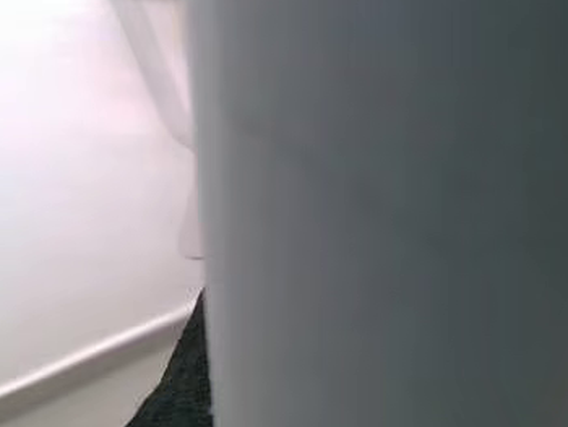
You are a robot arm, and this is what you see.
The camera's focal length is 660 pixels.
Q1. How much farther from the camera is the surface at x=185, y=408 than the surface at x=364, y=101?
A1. Just about 2.5 cm.

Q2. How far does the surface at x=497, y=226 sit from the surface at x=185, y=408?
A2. About 4.1 cm, straight-line.

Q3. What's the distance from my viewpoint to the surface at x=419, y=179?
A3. The camera is 4.4 cm from the surface at x=419, y=179.

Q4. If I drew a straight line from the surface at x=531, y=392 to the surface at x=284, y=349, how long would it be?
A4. 2.0 cm or so.

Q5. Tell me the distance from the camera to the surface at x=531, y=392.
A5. Roughly 4.7 cm from the viewpoint.

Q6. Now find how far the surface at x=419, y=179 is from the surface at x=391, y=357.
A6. Approximately 1.5 cm.

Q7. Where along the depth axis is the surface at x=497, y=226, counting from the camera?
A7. Roughly 4.3 cm from the viewpoint.

